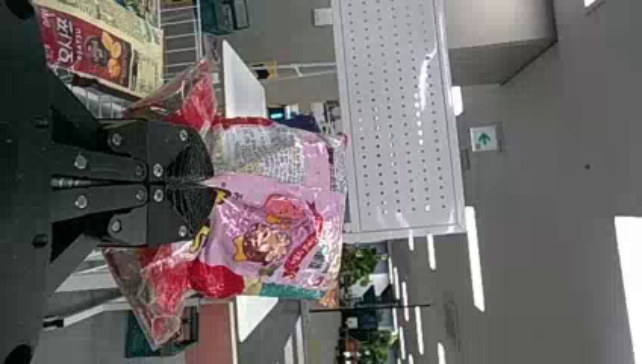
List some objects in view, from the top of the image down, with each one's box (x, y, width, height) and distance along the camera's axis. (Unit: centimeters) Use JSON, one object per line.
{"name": "white perforated metal panel", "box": [333, 0, 130, 241], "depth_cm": 55.9}
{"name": "green exit sign", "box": [471, 124, 29, 28], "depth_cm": 306.9}

